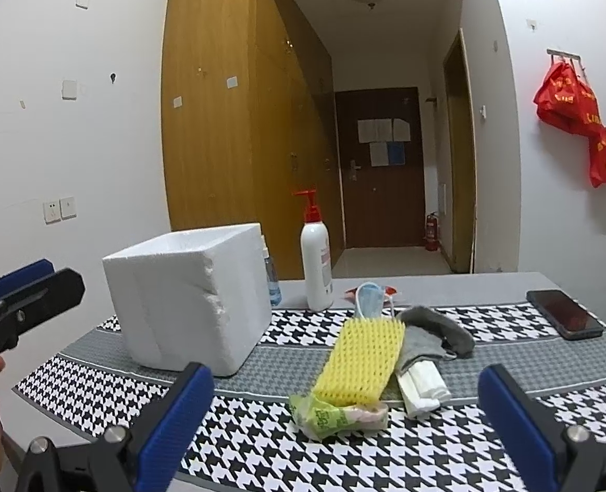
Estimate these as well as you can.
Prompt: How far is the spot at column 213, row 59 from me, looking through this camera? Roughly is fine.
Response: 1.5 meters

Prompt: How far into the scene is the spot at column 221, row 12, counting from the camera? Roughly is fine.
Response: 1.4 meters

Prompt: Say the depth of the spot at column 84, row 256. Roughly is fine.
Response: 1.2 meters

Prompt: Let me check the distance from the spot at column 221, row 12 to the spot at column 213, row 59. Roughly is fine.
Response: 0.3 meters

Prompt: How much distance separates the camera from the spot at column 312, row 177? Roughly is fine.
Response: 2.7 meters

